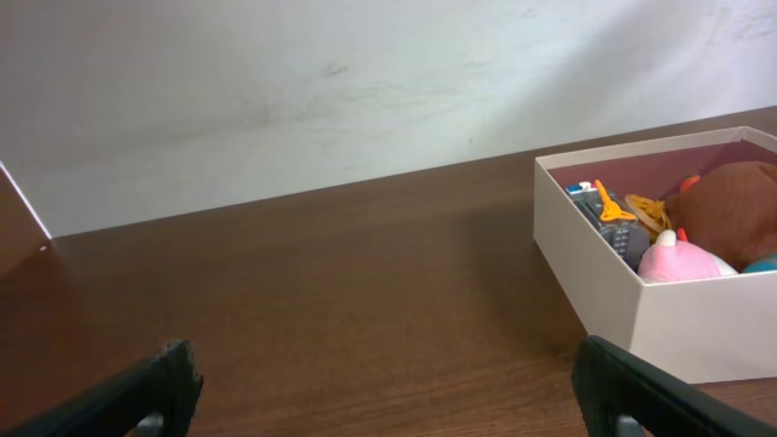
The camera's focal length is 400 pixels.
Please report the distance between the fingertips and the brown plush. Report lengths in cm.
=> That's about 33.1 centimetres.
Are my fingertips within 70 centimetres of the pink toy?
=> Yes
